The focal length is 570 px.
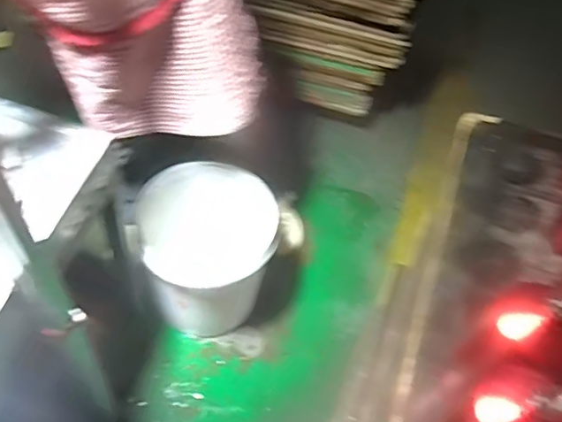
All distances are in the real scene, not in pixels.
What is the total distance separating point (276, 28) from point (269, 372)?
0.912 meters

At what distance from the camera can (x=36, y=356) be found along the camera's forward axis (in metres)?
0.796

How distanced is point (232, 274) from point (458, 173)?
53.3cm

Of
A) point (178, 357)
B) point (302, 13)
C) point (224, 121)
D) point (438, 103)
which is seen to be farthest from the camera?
point (438, 103)

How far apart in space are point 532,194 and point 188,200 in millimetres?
692

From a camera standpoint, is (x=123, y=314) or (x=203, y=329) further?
(x=203, y=329)

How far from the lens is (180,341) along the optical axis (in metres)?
1.418

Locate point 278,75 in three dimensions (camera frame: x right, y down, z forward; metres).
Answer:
(-0.012, -0.373, 1.626)

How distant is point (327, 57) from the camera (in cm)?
161.6

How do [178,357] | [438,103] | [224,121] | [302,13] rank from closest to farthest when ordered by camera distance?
[224,121], [178,357], [302,13], [438,103]

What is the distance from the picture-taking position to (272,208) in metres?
1.267

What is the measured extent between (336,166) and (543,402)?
1.492 metres

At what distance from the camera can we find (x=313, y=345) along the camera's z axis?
5.003 ft

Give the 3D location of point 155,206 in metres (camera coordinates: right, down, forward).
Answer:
(-0.283, -0.009, 1.264)

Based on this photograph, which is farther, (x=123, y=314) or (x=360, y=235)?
(x=360, y=235)

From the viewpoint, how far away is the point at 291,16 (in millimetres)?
1567

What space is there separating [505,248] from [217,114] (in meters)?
0.590

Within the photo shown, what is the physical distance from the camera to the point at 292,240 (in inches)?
63.48

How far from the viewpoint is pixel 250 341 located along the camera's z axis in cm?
148.8

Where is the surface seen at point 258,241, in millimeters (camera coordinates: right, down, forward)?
(-50, 67, 1219)

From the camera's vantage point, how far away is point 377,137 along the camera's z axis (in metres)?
1.976

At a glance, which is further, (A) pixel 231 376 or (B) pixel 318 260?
(B) pixel 318 260

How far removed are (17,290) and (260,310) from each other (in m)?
0.908
